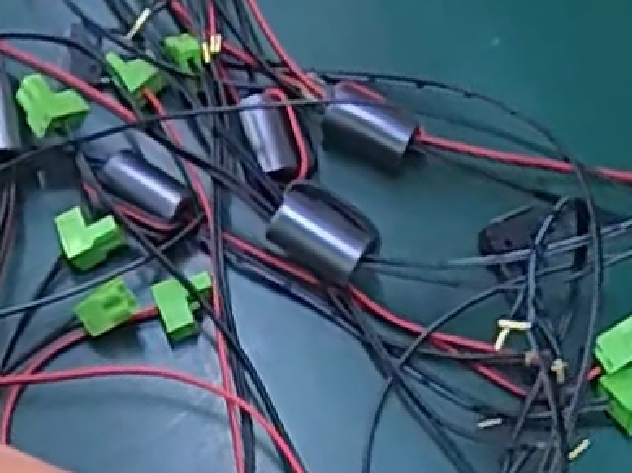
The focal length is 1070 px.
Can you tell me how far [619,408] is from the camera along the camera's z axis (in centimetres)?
30.7

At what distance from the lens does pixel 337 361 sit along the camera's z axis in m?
0.321

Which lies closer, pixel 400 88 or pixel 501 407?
pixel 501 407

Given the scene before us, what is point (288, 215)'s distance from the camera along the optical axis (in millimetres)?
311

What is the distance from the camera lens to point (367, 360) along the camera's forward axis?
0.321m

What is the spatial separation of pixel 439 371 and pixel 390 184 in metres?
0.065

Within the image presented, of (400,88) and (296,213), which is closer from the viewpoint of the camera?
(296,213)

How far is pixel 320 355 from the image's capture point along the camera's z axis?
0.322 meters

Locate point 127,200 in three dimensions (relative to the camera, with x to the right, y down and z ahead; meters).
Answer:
(-0.058, -0.011, 0.327)

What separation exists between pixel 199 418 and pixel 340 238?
0.069 metres

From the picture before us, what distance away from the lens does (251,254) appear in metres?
0.331

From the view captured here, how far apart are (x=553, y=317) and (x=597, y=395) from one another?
26mm

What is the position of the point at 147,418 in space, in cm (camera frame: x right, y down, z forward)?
(-5.1, 5.5, 32.3)

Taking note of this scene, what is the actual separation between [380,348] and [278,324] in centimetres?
3.2

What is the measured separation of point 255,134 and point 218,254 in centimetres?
3.9

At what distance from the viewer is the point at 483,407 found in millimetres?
318

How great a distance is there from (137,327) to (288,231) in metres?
0.058

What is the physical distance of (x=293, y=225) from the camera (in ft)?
1.021

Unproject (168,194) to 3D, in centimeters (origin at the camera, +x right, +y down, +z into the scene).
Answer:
(-4.5, -1.3, 32.4)

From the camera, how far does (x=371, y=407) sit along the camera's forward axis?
12.50 inches
